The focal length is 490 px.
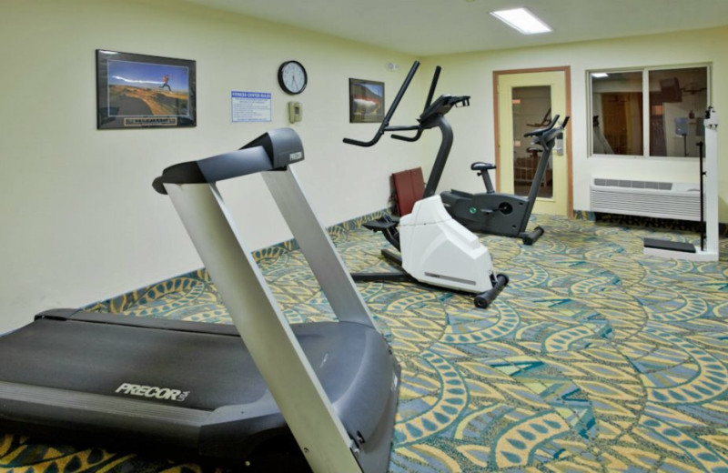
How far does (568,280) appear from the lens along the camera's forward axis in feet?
14.1

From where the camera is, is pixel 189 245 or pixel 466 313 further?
pixel 189 245

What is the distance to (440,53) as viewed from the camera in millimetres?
7285

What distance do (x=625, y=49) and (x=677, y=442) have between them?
18.3 ft

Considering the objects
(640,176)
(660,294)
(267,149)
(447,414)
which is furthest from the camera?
(640,176)

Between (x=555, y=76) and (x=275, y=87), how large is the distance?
394 centimetres

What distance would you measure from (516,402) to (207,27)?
3964 mm

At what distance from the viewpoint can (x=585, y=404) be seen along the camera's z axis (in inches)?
94.2

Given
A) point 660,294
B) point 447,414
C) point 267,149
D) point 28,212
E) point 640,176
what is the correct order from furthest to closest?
point 640,176 > point 660,294 > point 28,212 > point 447,414 > point 267,149

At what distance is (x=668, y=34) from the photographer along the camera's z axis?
588 centimetres

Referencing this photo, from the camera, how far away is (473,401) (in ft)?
8.04

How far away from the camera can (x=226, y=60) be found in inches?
180

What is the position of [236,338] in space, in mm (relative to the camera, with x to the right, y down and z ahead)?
(-694, 556, 2648)

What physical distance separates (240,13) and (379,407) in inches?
157

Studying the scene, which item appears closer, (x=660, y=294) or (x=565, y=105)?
(x=660, y=294)

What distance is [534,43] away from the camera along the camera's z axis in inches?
255

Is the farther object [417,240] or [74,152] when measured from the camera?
[417,240]

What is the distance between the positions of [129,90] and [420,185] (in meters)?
4.89

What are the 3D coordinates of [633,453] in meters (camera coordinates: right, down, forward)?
(1.13, 0.91, 2.04)

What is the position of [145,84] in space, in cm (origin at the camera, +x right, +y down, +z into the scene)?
(-173, -120, 385)

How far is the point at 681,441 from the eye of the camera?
2098 millimetres

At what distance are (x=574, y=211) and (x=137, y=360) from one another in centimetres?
613

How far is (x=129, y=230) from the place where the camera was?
12.7 ft
